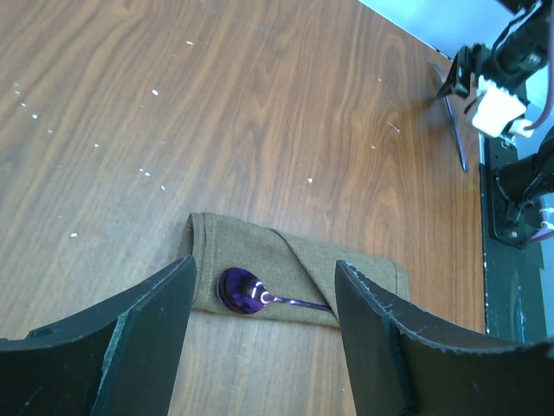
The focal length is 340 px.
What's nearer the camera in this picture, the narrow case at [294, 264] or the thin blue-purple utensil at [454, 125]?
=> Pretty sure it's the narrow case.
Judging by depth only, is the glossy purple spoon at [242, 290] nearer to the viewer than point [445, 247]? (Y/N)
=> Y
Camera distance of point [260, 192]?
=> Roughly 14.4 in from the viewpoint.
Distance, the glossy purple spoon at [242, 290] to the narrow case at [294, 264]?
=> Looks like 2.5 in.
